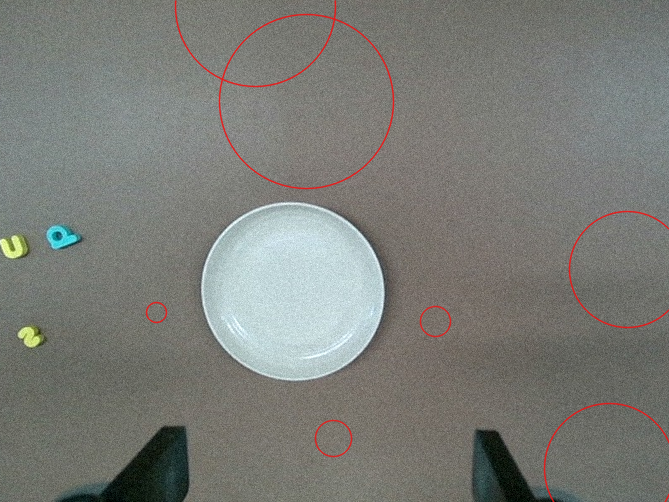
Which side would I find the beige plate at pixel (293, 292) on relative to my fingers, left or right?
Pretty sure it's left.
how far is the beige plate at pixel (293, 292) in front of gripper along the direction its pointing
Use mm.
Roughly 385 millimeters.
